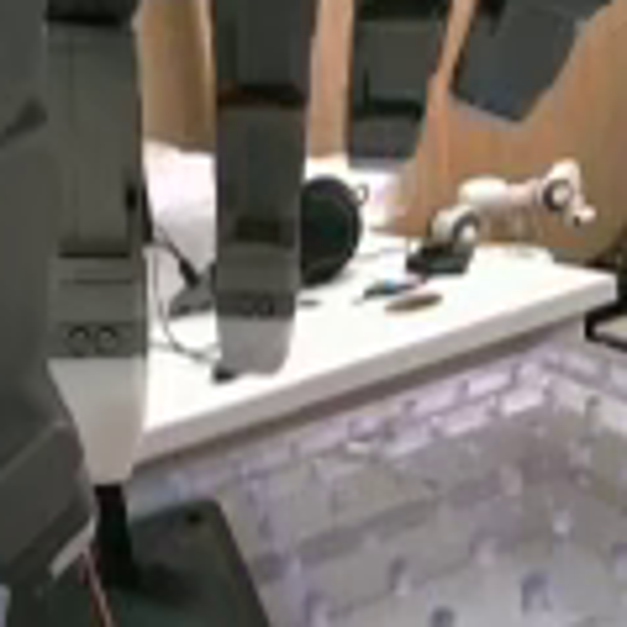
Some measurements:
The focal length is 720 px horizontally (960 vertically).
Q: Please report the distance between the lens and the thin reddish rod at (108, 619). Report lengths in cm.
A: About 13.1 centimeters.
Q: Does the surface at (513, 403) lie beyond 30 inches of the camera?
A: Nope.
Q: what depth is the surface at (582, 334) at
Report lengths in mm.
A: About 696 millimeters.
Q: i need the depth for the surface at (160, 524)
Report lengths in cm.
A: About 22.9 centimeters.
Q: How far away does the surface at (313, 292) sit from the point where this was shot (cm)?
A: About 88.0 centimeters.
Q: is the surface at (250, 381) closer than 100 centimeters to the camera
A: Yep.
